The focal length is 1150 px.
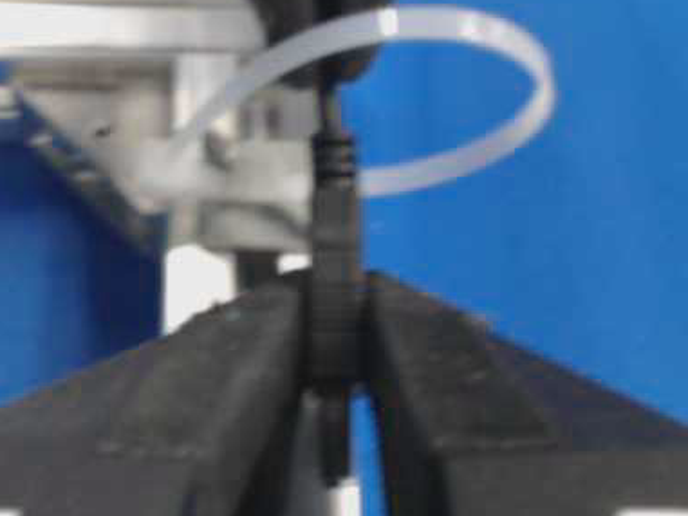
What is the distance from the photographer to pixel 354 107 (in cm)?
23.9

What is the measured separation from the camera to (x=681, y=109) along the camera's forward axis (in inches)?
9.68

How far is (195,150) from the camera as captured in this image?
0.18 meters

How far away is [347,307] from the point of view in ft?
0.48

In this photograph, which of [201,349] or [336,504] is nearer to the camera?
[201,349]

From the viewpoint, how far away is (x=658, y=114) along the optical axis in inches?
9.63

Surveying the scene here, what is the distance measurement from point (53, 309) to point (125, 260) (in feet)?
0.05

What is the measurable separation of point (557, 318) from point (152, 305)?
0.08 meters

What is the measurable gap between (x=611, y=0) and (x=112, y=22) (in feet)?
0.38

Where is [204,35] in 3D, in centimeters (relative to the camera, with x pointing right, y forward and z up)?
(-2.5, 20.4, 4.0)

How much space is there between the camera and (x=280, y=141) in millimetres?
193

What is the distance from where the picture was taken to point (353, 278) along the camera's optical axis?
0.490ft

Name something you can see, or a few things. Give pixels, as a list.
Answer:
- wire [333, 219]

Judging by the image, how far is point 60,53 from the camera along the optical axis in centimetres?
20.1

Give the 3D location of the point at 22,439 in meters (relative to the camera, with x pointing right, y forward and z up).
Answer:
(-0.022, 0.078, -0.012)

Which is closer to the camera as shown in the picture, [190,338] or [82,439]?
[82,439]
